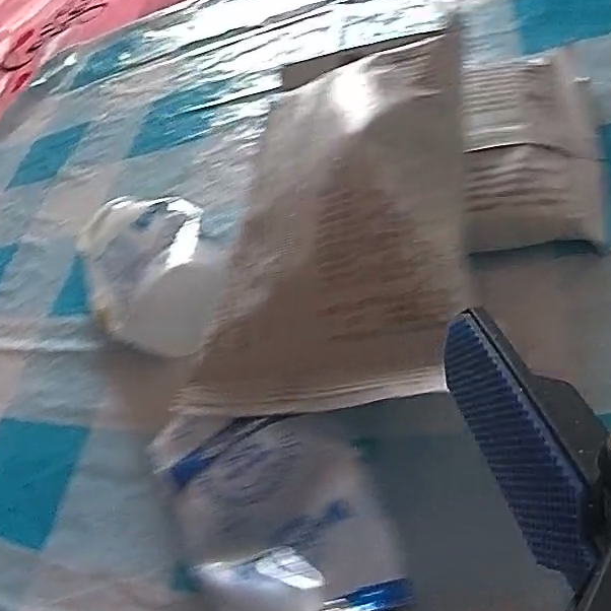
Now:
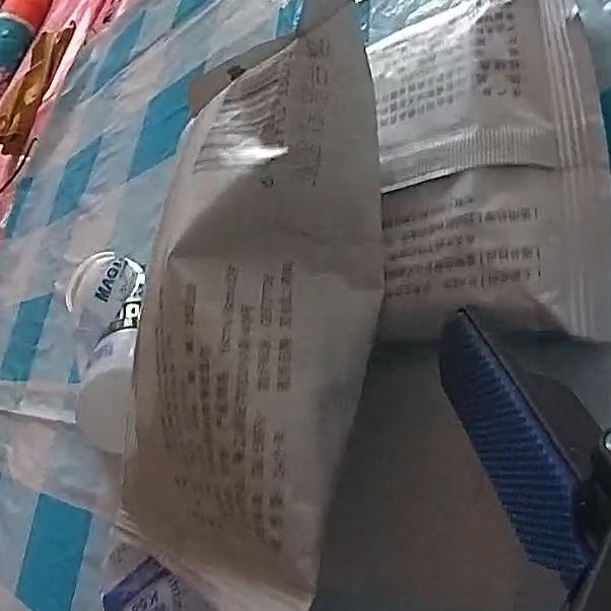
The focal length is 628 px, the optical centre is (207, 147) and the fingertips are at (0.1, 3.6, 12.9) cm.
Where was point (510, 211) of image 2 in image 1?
[550, 170]
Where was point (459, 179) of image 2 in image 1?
[517, 148]
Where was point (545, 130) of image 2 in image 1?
[568, 135]
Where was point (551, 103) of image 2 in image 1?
[569, 123]
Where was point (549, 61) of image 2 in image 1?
[567, 102]
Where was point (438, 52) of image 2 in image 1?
[494, 82]
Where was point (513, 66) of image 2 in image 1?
[545, 99]
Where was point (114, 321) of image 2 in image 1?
[157, 244]
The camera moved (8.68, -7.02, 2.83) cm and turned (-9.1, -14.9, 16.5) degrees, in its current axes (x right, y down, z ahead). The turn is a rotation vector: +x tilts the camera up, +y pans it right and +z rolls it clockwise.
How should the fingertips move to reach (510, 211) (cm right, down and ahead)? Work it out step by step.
Match in image 1: (550, 170)
Lens distortion: too large to triangulate
Estimated depth ≈ 11.6 cm
Right of the camera ≈ 6.1 cm
Down from the camera ≈ 1.3 cm
Offset = (right, down, depth) - fingertips = (6.1, 1.3, 11.6) - (0.1, 3.6, 12.9) = (6.0, -2.3, -1.3) cm
Between the fingers? no
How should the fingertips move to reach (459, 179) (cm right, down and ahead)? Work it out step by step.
Match in image 1: (517, 148)
Lens distortion: too large to triangulate
Estimated depth ≈ 12.8 cm
Right of the camera ≈ 5.4 cm
Down from the camera ≈ 0.7 cm
Offset = (right, down, depth) - fingertips = (5.4, 0.7, 12.8) - (0.1, 3.6, 12.9) = (5.3, -2.9, -0.1) cm
Between the fingers? no
